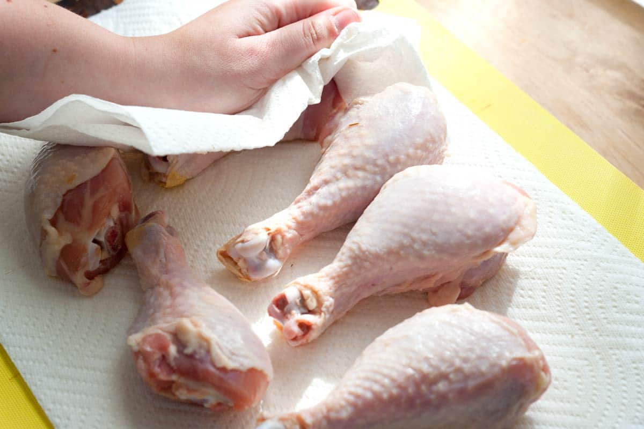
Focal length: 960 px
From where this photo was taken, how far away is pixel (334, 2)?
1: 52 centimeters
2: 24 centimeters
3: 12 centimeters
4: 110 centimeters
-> 1: 52 centimeters
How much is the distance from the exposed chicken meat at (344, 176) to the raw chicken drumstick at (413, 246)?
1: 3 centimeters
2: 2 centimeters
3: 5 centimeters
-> 3: 5 centimeters
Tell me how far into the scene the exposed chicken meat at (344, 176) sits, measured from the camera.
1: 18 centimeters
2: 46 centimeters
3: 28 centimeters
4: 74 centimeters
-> 2: 46 centimeters
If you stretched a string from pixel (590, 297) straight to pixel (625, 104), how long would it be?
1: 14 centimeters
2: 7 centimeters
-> 1: 14 centimeters
